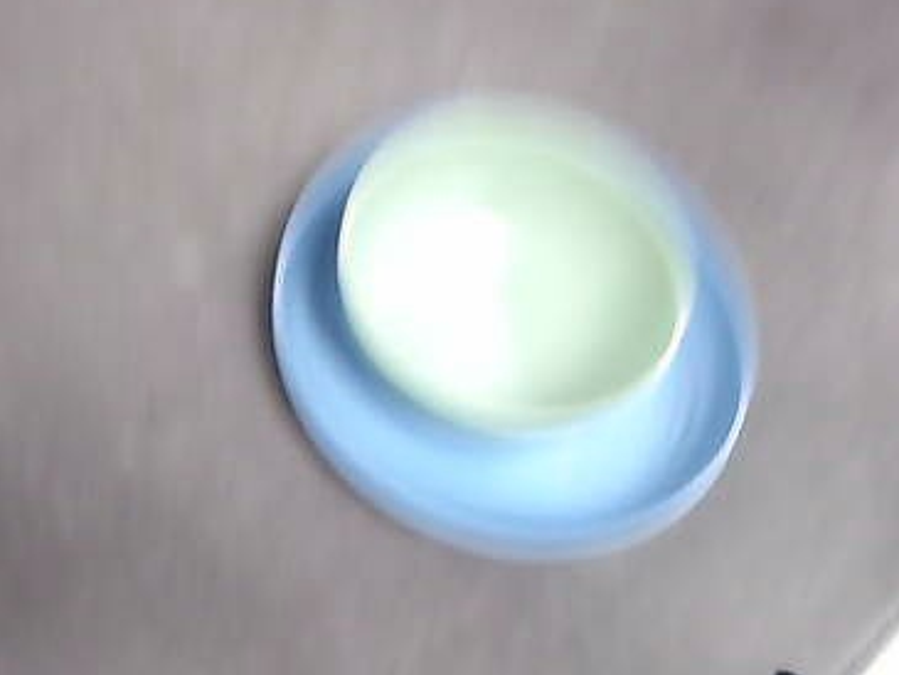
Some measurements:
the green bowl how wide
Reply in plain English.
Just about 152 mm.
